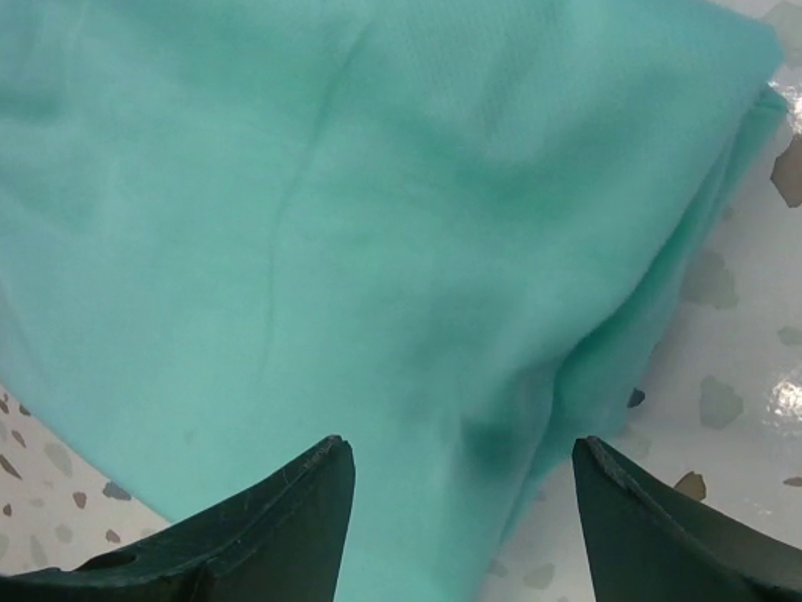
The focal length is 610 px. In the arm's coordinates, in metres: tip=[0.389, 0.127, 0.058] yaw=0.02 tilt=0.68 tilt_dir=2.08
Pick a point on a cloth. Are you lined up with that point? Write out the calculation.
Cloth: at (401, 225)
Where the gripper would land if it went straight down: (490, 420)
Error right in the picture ≈ -0.027 m
Error up in the picture ≈ 0.053 m
Picture right, in the arm's axes = (cos(yaw), sin(yaw)) = (cos(0.02), sin(0.02)) = (1.000, 0.020)
Picture up, in the arm's axes = (-sin(yaw), cos(yaw)) = (-0.020, 1.000)
Move = error right × picture right + error up × picture up = -0.027 × (1.000, 0.020) + 0.053 × (-0.020, 1.000) = (-0.028, 0.052) m
Target = tip + move = (0.389, 0.127) + (-0.028, 0.052) = (0.361, 0.179) m
Distance to move = √((-0.028)² + 0.052²) = 0.059 m
Lined up (within 0.02 m)? 0.059 ≥ 0.02, so no
